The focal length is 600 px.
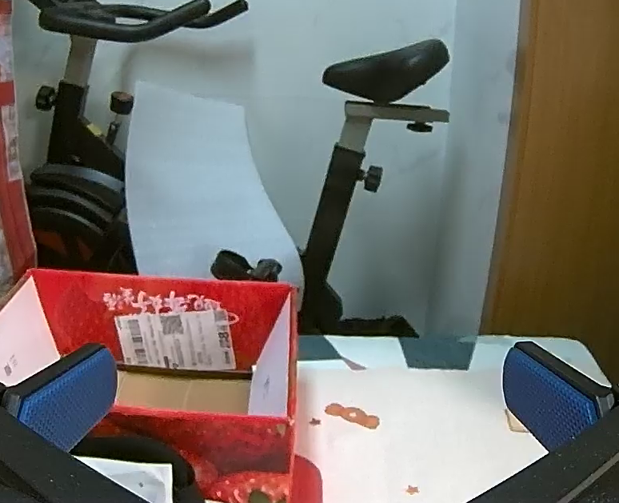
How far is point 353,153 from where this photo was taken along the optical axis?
1.125 metres

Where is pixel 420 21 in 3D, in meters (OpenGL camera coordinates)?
(0.254, 0.523, -1.279)

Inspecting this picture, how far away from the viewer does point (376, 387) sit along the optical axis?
0.670 metres

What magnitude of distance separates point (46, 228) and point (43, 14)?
1.594 feet

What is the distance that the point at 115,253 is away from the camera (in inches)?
47.28

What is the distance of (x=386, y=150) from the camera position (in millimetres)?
1401

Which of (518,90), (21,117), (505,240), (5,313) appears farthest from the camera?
(21,117)

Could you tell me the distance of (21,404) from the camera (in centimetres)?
9.5

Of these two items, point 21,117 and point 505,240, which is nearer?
point 505,240

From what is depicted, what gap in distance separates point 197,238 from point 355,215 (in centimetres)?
44.9

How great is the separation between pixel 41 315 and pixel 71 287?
0.175ft

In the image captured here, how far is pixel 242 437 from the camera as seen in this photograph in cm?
43.0

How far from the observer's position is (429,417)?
61.5 cm

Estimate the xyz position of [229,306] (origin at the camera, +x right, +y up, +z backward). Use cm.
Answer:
(-8.4, -5.9, -63.1)

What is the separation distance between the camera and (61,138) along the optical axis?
1139mm

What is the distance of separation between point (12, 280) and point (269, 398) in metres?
0.726

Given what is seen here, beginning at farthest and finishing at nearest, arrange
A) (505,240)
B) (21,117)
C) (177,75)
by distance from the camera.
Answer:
(177,75), (21,117), (505,240)

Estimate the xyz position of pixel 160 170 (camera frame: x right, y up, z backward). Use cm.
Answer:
(-30.1, 16.0, -117.3)

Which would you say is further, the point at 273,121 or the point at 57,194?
the point at 273,121

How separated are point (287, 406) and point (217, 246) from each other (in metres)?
0.748

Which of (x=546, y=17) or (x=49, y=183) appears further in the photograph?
(x=49, y=183)

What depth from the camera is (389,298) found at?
154.8cm

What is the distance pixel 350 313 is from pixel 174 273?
0.590m
